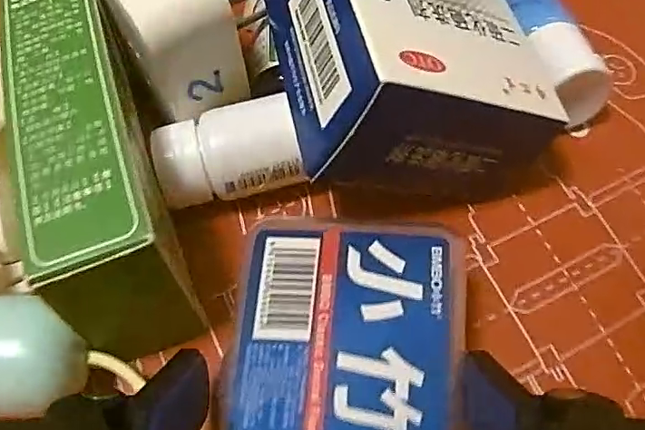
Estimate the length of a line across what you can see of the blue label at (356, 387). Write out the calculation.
Real span ~ 4.6 cm
Edge pixels: (232, 377), (451, 396)
Span in the image = sqrt((451 - 232)**2 + (396 - 377)**2) = 220 px
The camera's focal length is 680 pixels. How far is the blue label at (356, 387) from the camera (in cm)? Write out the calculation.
Distance = focal length * real span / span in the image = 680 * 4.6 / 220 = 14.2 cm
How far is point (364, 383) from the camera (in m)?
0.136
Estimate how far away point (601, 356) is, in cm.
17.9
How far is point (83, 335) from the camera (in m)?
0.160
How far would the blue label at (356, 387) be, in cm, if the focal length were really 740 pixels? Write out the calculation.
Distance = focal length * real span / span in the image = 740 * 4.6 / 220 = 15.5 cm
